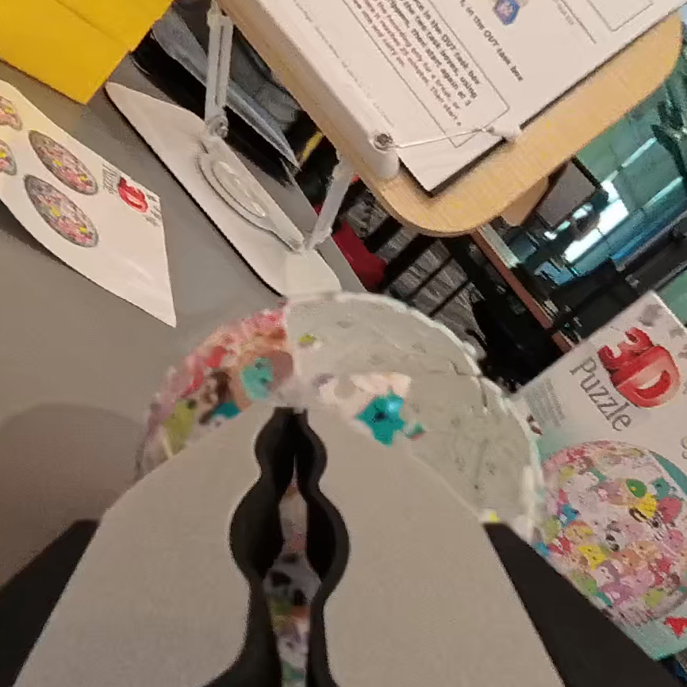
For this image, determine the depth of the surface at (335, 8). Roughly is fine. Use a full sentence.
From the lens, the surface at (335, 8) is about 47 centimetres away.
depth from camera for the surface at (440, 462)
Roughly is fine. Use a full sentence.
The photo places the surface at (440, 462) at a depth of 17 centimetres.
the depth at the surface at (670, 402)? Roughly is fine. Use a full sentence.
The surface at (670, 402) sits 41 centimetres from the camera.
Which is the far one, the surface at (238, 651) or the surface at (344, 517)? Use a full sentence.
From the camera's viewpoint, the farther of the surface at (238, 651) and the surface at (344, 517) is the surface at (344, 517).
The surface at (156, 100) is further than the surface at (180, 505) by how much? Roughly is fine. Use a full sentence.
The distance from the camera to the surface at (156, 100) minus the distance to the surface at (180, 505) comes out to 51 centimetres.
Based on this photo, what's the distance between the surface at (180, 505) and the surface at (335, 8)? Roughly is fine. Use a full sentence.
The actual distance between the surface at (180, 505) and the surface at (335, 8) is close to 45 centimetres.
